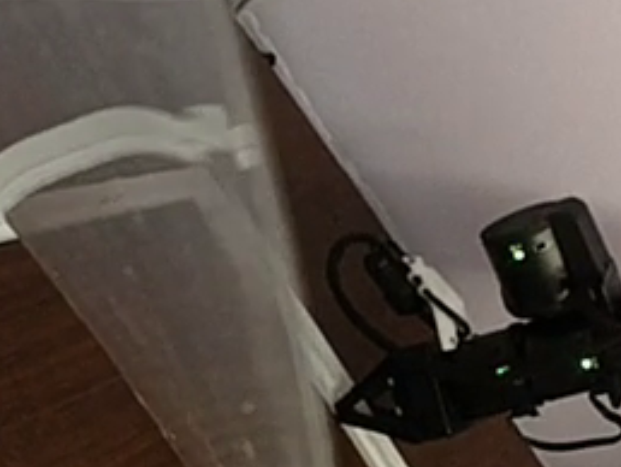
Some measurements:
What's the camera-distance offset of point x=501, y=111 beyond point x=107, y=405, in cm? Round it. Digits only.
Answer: 32
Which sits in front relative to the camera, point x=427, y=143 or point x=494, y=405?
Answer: point x=494, y=405
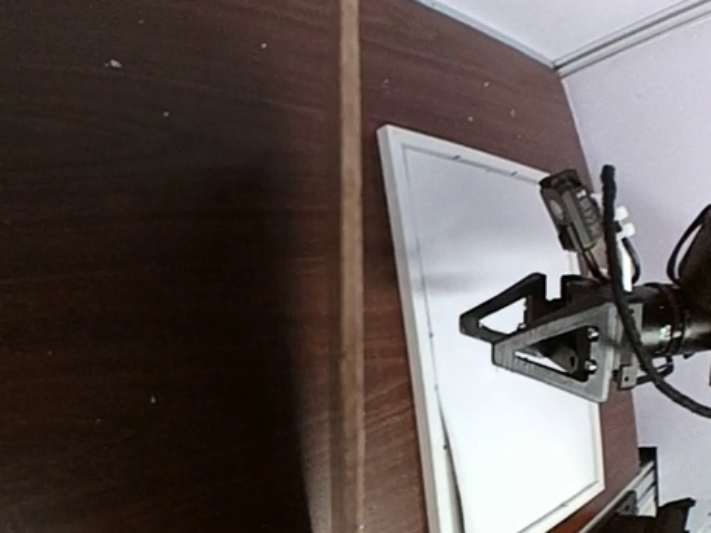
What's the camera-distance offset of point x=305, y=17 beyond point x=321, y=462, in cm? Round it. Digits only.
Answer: 10
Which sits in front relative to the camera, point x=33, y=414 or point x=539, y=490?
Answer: point x=33, y=414
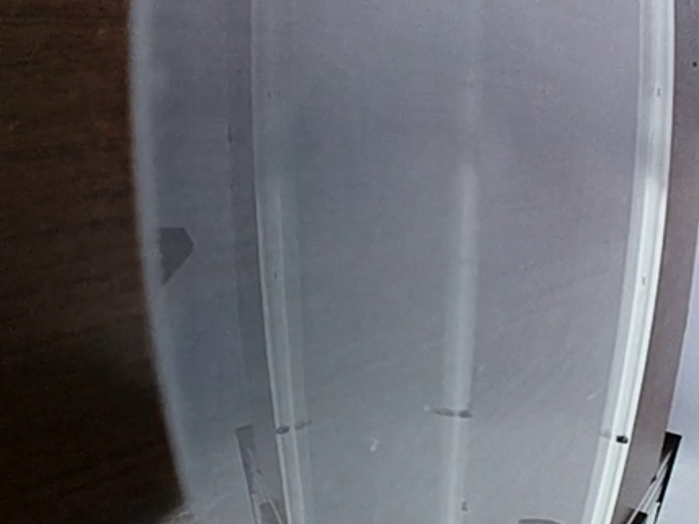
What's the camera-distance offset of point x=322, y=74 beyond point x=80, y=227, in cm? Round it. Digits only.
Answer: 3
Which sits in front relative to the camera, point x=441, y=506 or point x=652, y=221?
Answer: point x=441, y=506
